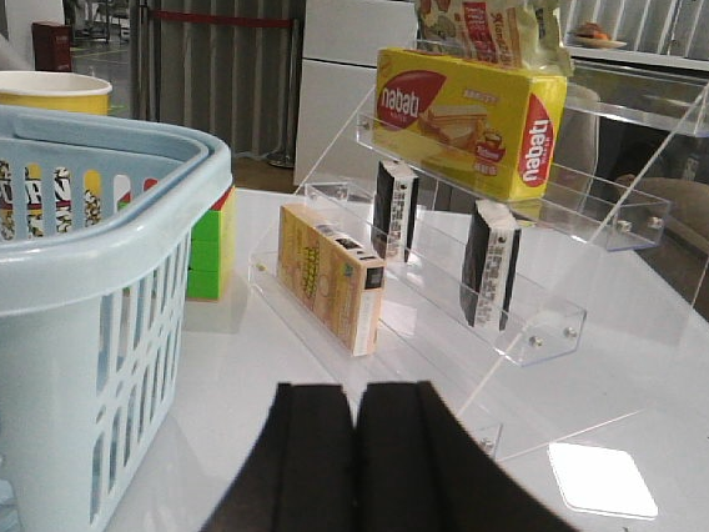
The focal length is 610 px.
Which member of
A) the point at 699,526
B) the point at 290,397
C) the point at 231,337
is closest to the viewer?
the point at 290,397

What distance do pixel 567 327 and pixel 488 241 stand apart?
0.245 feet

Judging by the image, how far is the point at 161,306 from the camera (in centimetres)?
33.5

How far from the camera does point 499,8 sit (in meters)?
0.479

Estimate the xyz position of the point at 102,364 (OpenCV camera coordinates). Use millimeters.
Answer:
(-110, 43, 269)

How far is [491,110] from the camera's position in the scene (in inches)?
18.01

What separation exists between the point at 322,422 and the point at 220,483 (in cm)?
29.5

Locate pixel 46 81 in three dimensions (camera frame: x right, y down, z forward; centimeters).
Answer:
(-29.1, -17.4, 58.1)

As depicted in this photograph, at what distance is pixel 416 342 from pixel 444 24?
0.918ft

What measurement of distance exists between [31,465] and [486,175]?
0.356 metres

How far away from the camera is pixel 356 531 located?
0.259 ft

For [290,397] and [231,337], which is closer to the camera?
[290,397]

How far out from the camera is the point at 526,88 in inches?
16.82

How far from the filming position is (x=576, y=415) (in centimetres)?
46.9

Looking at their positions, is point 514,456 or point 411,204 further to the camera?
point 411,204

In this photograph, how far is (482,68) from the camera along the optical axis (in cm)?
45.9

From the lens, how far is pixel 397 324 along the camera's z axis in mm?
565
